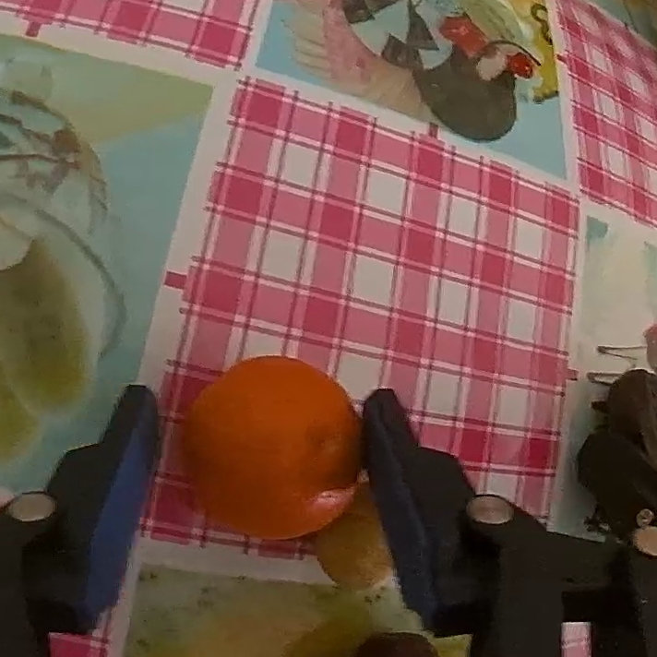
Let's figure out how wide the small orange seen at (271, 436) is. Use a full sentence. A grasp on the small orange seen at (271, 436) requires a jaw opening of about 36 mm.
